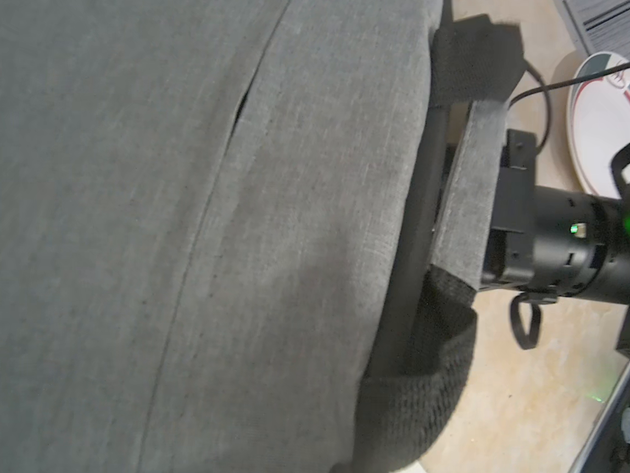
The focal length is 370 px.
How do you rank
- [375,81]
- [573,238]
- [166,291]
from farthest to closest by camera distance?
[573,238], [375,81], [166,291]

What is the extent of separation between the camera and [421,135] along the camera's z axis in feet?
0.432

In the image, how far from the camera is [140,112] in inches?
4.87

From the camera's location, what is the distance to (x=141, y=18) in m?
0.135

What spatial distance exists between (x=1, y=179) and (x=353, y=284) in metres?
0.108

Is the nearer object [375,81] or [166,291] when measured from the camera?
[166,291]

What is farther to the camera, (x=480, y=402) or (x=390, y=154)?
(x=480, y=402)

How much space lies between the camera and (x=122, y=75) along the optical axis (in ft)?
0.421

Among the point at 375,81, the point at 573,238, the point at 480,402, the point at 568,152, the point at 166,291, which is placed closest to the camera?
the point at 166,291

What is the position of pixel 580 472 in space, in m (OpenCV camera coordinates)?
(0.272, 0.225, 0.342)

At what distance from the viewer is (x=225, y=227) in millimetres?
106

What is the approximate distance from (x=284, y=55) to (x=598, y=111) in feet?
1.418

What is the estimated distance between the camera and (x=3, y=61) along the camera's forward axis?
0.419 ft

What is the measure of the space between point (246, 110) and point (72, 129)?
0.054 metres

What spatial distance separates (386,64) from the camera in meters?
0.129

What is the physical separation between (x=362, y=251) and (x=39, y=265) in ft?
0.295

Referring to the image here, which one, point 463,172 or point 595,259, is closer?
point 463,172

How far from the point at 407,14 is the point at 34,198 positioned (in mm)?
138

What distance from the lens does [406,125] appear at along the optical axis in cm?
12.5

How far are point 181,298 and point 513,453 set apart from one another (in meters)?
0.349

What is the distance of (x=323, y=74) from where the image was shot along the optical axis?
0.125m

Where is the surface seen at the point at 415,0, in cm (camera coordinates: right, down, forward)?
(4.0, -8.6, 14.8)

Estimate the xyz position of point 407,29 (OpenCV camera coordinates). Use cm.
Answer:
(3.5, -7.1, 13.8)
